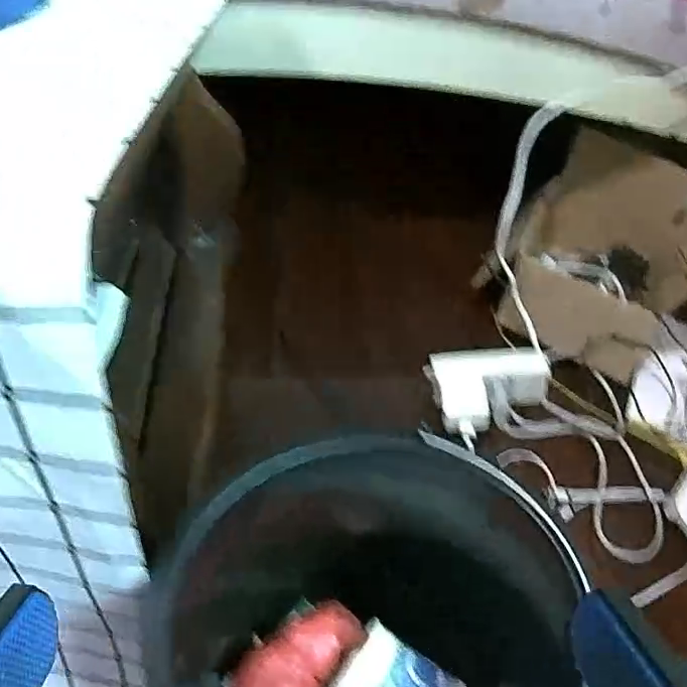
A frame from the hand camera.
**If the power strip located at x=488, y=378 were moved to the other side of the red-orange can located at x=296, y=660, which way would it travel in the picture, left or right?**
Left

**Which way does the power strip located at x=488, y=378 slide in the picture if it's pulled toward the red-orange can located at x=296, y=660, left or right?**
Left

